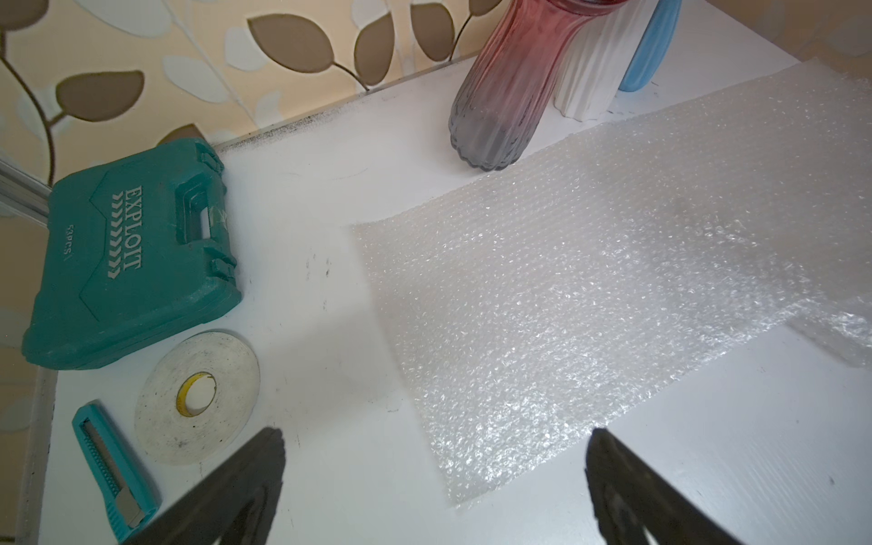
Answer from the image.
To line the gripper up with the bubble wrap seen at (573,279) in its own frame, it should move 16.0 cm to the right and 7.8 cm down.
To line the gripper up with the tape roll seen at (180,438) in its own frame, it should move 25.3 cm to the left and 18.8 cm down.
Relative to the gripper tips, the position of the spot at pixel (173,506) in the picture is lower.
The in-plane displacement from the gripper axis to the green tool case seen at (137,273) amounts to 32.0 cm to the left and 6.3 cm down.
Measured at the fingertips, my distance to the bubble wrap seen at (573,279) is 30.2 cm.
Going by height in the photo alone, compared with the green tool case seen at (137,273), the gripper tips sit lower.
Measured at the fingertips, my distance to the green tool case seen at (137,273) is 39.8 cm.
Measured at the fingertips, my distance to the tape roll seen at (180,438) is 34.3 cm.
